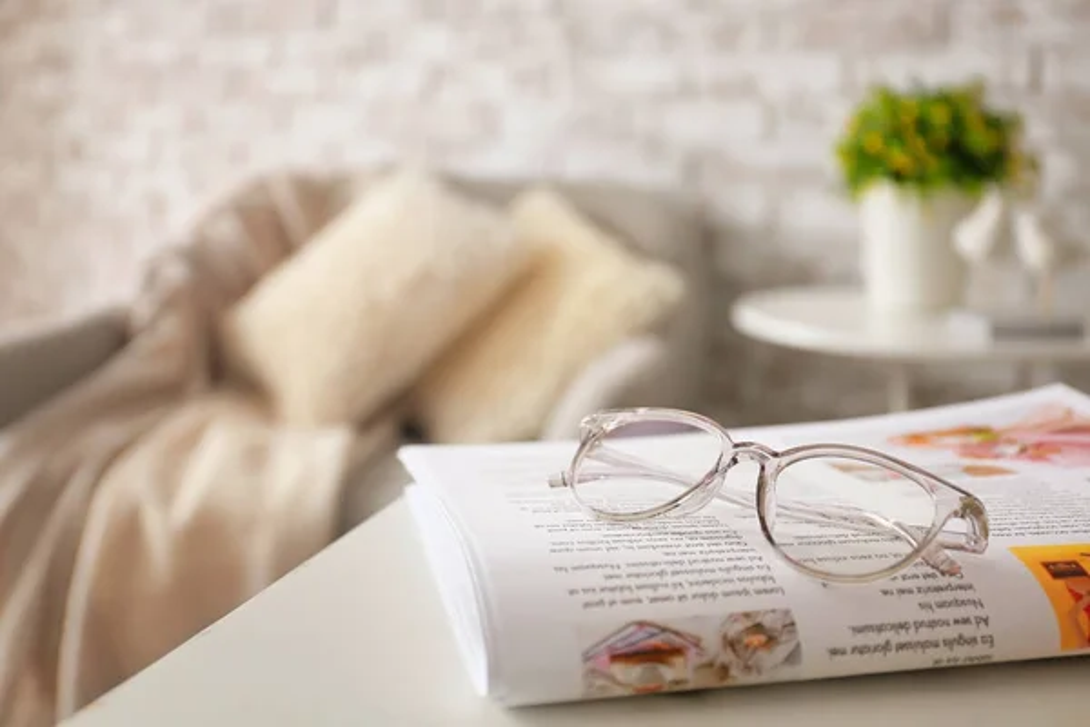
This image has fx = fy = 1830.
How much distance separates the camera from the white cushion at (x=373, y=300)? 249.6 cm
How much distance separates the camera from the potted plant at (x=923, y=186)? 221.9 cm
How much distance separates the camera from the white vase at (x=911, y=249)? 226.0 cm
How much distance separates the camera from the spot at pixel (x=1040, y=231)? 214.3 cm
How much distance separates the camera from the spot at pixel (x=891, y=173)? 223.3 cm
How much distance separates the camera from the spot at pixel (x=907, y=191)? 223.4 cm
